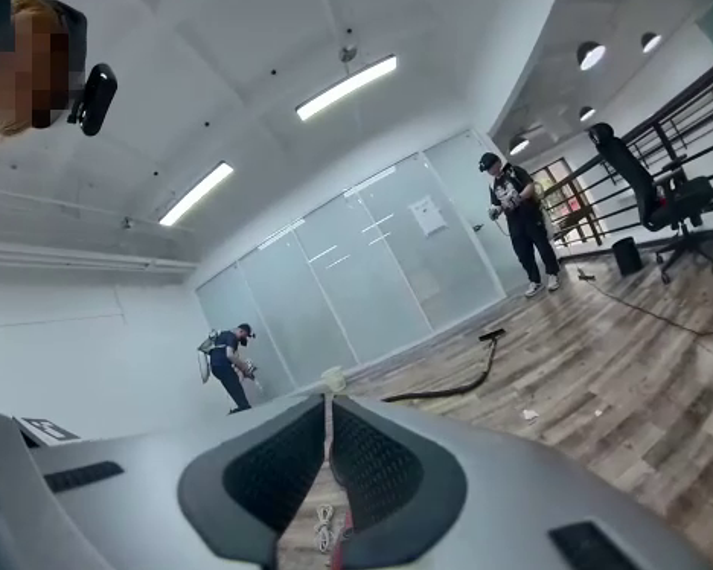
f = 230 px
<question>What distance separates the surface at 346,125 from the surface at 377,223? Reply in plain English.</question>
<answer>Around 1.72m, point to point.</answer>
<question>What distance separates the surface at 326,502 from the surface at 419,227? Reply in plain English.</question>
<answer>Around 3.13m, point to point.</answer>
<question>What distance separates the surface at 360,116 from the surface at 174,183? Reply in plain English.</question>
<answer>Around 3.11m, point to point.</answer>
<question>What is the depth value of the surface at 326,502? Reply in plain English.</question>
<answer>Maybe 0.94m.</answer>
<question>Depth reading at the surface at 360,116? Reply in plain English.</question>
<answer>Somewhere near 3.11m.</answer>
<question>What's the distance to the surface at 346,125 from the camera position? Reply in plain English.</question>
<answer>Somewhere near 3.29m.</answer>
